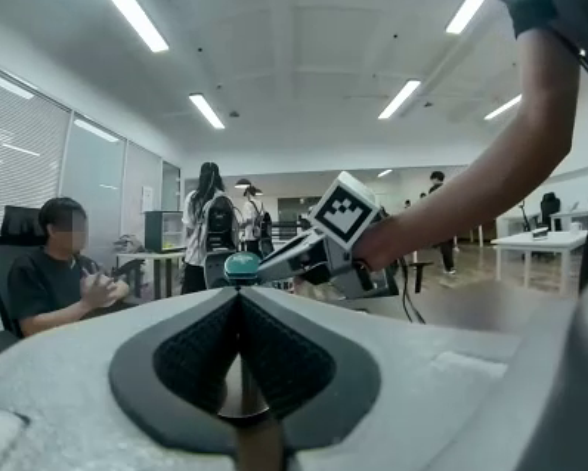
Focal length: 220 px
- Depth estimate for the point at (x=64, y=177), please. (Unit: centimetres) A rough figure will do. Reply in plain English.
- Seen from the camera, the point at (x=64, y=177) lies at a depth of 157 centimetres.
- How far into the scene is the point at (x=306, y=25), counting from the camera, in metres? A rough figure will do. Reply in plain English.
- From the lens, the point at (x=306, y=25) is about 2.34 metres away.
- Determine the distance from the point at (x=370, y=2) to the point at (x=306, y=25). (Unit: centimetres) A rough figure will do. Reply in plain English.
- The estimated distance from the point at (x=306, y=25) to the point at (x=370, y=2) is 95 centimetres.
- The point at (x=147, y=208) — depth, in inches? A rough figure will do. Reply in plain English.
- In this image, the depth of the point at (x=147, y=208) is roughly 129 inches.
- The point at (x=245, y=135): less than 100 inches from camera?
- no
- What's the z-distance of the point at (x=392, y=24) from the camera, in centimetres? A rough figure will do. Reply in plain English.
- The estimated depth of the point at (x=392, y=24) from the camera is 233 centimetres.
